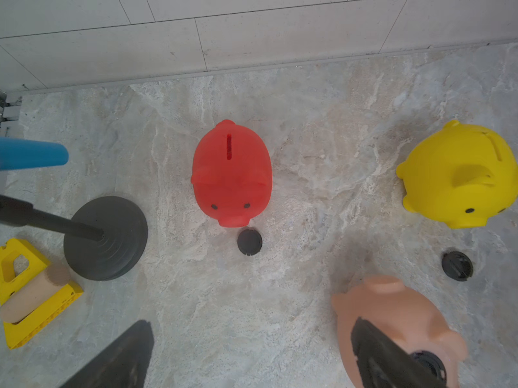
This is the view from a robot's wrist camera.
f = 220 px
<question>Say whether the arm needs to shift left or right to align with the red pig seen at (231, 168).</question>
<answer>left</answer>
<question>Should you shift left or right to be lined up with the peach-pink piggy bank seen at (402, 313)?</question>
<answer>right</answer>
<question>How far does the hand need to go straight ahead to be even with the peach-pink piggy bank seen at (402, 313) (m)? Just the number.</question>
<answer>0.073</answer>
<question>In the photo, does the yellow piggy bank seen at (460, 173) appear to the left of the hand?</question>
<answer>nope</answer>
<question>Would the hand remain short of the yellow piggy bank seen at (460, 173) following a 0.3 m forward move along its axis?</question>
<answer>nope</answer>
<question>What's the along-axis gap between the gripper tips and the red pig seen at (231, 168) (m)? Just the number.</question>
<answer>0.164</answer>
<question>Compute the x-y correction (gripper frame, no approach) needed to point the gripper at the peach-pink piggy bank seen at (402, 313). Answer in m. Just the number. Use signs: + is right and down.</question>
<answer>[0.138, 0.087]</answer>
